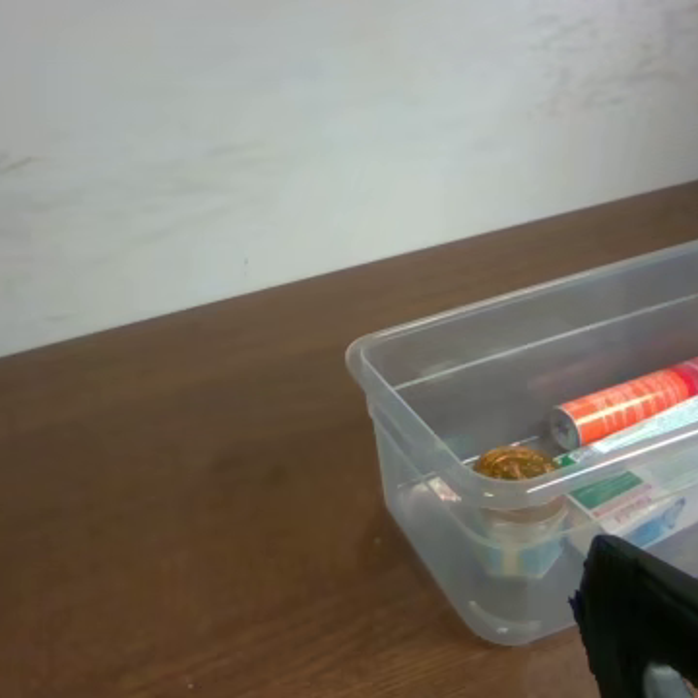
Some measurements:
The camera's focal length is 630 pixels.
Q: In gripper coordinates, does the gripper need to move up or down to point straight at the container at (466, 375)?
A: down
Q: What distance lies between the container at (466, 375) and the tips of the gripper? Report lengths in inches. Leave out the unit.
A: 11
